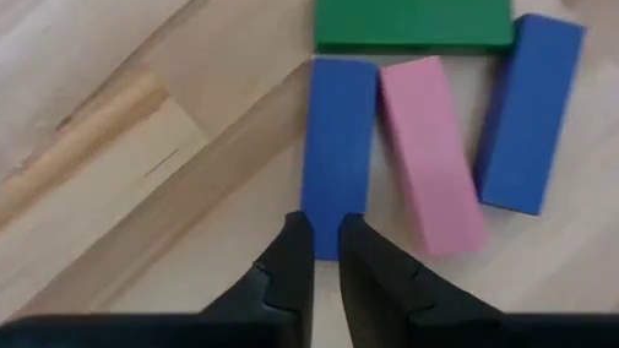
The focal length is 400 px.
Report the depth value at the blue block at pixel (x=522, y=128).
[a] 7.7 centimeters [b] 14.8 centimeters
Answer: b
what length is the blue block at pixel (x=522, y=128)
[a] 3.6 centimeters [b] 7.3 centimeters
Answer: b
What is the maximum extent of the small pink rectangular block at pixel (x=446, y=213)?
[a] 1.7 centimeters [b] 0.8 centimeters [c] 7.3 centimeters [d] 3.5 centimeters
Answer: c
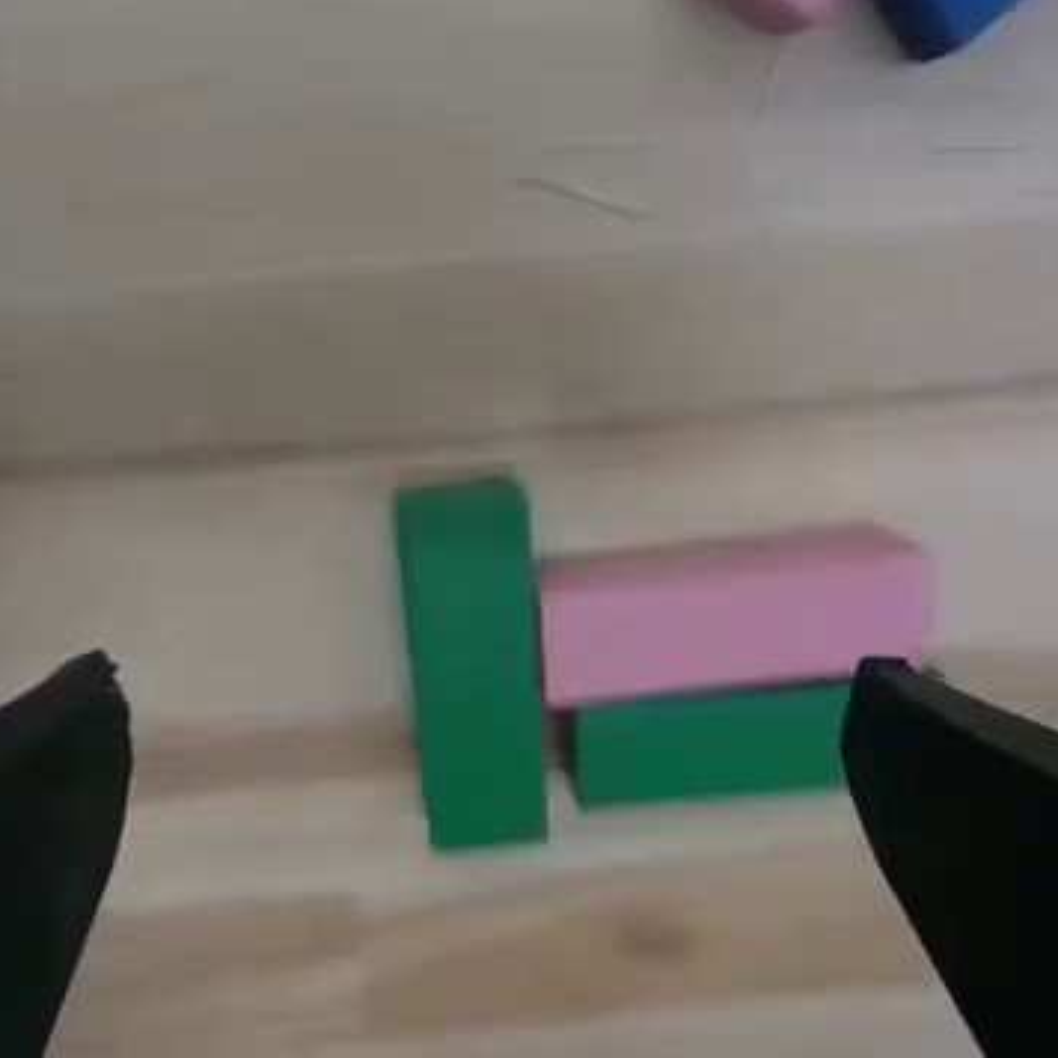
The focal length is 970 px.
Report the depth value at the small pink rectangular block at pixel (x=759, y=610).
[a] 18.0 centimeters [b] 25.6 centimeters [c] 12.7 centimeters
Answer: a
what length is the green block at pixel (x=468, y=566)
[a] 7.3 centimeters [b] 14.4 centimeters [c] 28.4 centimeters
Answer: a
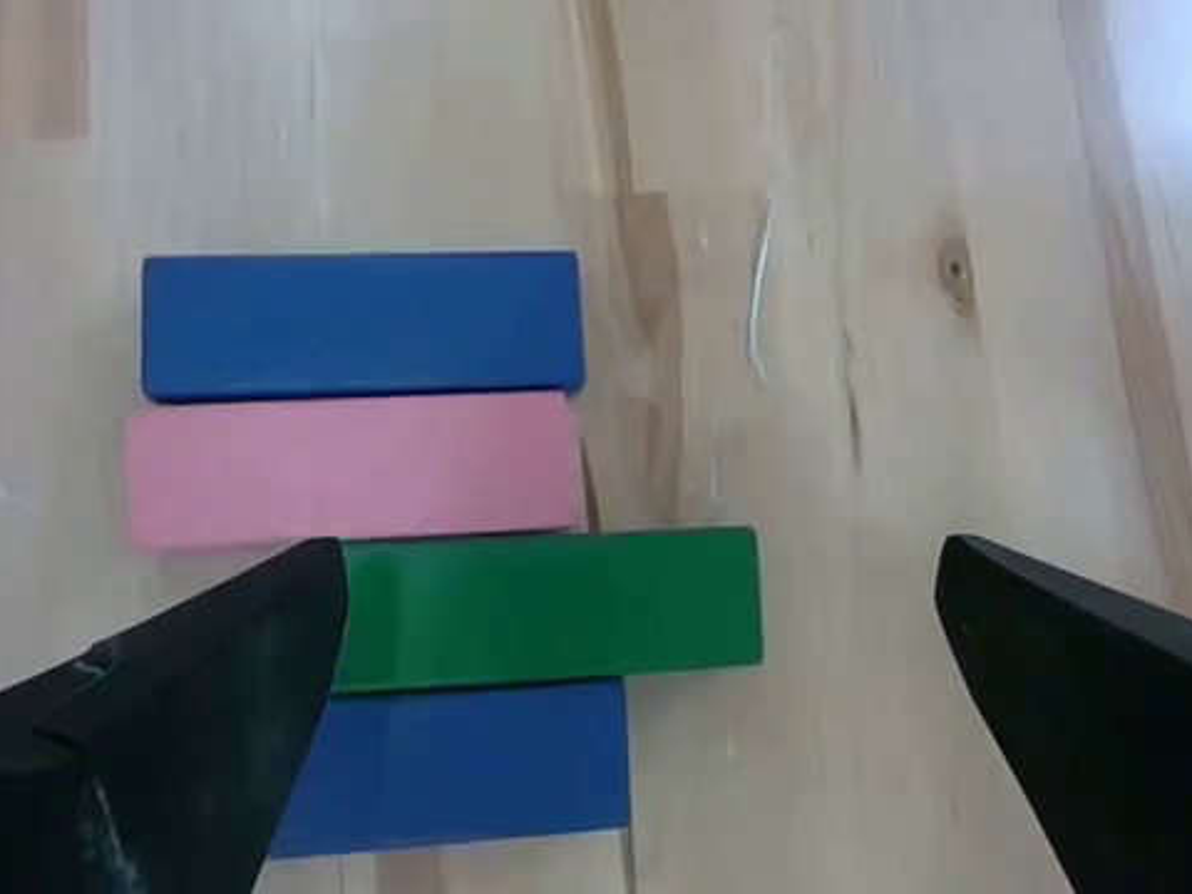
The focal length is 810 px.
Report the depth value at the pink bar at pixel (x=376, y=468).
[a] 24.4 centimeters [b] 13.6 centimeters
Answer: b
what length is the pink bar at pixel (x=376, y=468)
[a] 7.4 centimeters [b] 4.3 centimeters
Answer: a
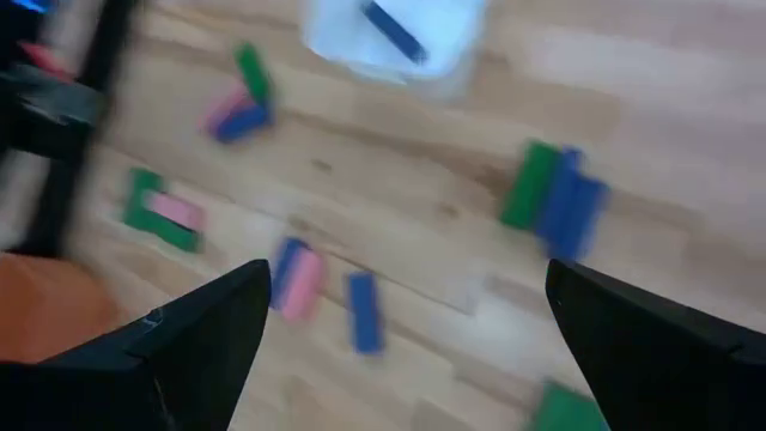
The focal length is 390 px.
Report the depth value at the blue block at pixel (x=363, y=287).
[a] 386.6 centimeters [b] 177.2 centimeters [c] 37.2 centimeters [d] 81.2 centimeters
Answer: c
